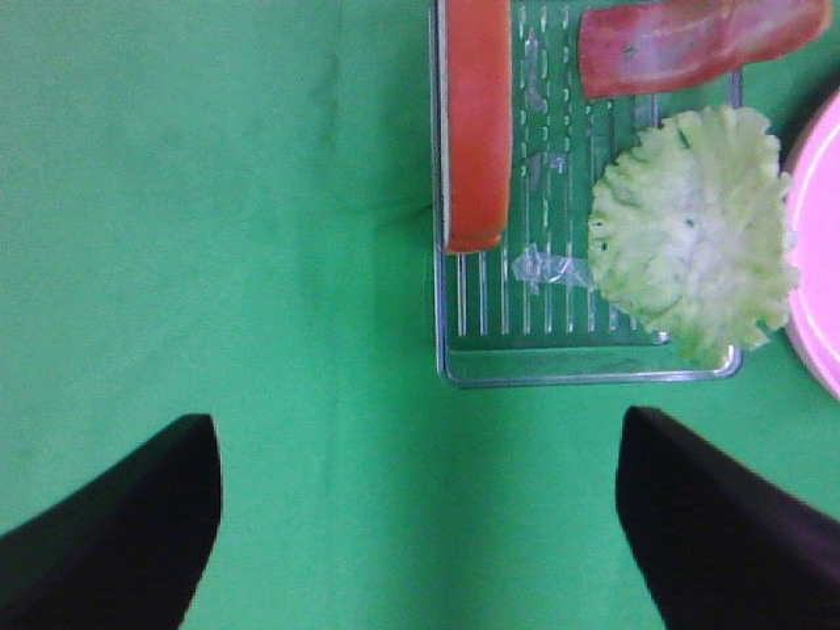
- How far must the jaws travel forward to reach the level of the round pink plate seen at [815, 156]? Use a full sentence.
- Only counting the approach direction, the round pink plate seen at [815, 156] is forward of the fingertip plane by 21.0 centimeters.
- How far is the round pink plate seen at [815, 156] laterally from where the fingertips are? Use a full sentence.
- To be in line with the round pink plate seen at [815, 156], the fingertips should slide 19.3 centimeters to the right.
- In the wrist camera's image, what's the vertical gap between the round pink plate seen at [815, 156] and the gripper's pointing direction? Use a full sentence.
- Aligning the fingers with the round pink plate seen at [815, 156], as seen in the wrist camera, takes a vertical move of 2.0 centimeters up.
